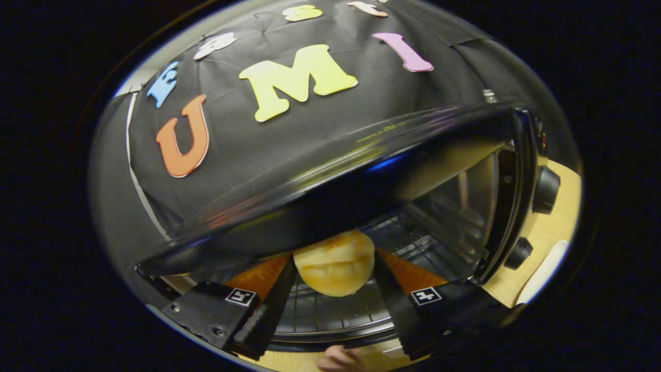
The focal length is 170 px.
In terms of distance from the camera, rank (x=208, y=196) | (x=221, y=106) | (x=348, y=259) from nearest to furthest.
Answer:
1. (x=348, y=259)
2. (x=221, y=106)
3. (x=208, y=196)

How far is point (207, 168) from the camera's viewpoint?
0.46 metres

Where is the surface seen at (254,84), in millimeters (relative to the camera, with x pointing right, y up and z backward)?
(-263, 406, -415)

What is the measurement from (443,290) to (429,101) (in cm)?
69.3

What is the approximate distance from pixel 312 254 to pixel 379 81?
0.61 meters

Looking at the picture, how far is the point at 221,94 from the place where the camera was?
1.298 feet

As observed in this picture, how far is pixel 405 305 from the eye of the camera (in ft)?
0.21

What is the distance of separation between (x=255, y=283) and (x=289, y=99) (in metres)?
0.55

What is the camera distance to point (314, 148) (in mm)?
510

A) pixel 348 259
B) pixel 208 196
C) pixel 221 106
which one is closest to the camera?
pixel 348 259

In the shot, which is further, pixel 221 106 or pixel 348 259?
pixel 221 106

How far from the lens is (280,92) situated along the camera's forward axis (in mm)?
445

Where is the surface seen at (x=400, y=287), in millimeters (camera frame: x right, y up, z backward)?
(42, -67, -78)

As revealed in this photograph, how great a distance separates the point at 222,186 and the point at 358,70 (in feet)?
2.20

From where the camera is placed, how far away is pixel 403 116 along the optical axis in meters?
0.49

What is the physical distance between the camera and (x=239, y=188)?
1.632 feet

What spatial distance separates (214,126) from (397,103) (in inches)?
25.40

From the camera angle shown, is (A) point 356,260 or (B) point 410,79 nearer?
(A) point 356,260

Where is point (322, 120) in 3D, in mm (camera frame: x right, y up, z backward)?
(-30, 249, -488)

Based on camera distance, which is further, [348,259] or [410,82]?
[410,82]

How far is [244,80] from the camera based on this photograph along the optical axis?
403mm

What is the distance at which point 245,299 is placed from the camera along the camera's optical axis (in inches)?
2.42

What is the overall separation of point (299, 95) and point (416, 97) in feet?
1.39
